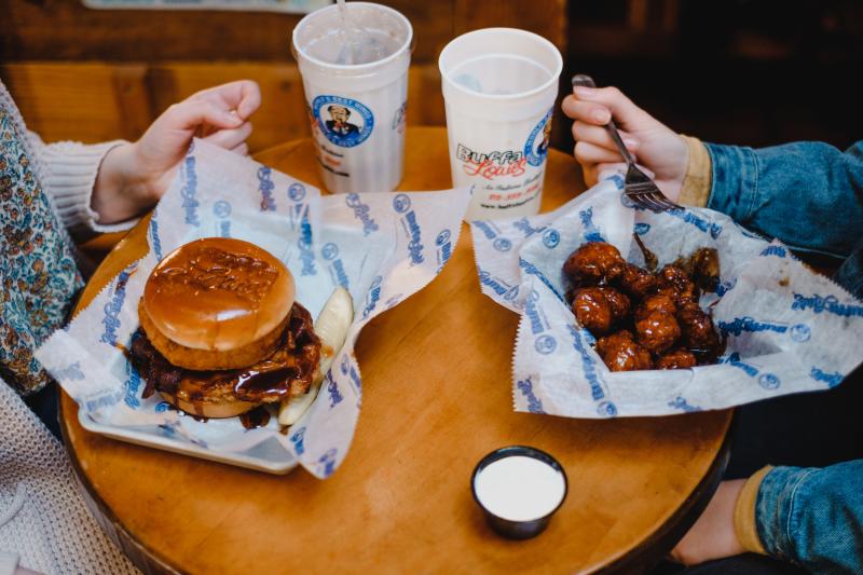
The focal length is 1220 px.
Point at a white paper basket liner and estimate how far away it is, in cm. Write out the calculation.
Position in the image: (317, 263)
Opposite edges: (81, 406), (463, 189)
Span in the image = √((463 - 81)² + (406 - 189)²) = 439 px
Real span ≈ 34.2 cm
Depth = focal length × real span / span in the image = 1220 × 34.2 / 439 = 95.0 cm
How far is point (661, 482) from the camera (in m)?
0.843
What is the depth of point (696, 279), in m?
0.948
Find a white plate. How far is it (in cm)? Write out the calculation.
Position in the image: (246, 460)
Opposite edges: (80, 423), (296, 466)
Span in the image = √((296 - 80)² + (466 - 423)²) = 220 px
Real span ≈ 15.3 cm
Depth = focal length × real span / span in the image = 1220 × 15.3 / 220 = 84.8 cm
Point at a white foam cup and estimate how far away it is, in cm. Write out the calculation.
Position in the image: (501, 117)
Opposite edges: (498, 28), (501, 216)
Span in the image = √((501 - 498)² + (216 - 28)²) = 188 px
Real span ≈ 15.3 cm
Depth = focal length × real span / span in the image = 1220 × 15.3 / 188 = 99.3 cm
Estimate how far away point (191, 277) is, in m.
0.879
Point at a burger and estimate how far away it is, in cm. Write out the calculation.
Position in the image: (232, 332)
Opposite edges: (139, 311), (331, 356)
Span in the image = √((331 - 139)² + (356 - 311)²) = 197 px
Real span ≈ 14.1 cm
Depth = focal length × real span / span in the image = 1220 × 14.1 / 197 = 87.3 cm
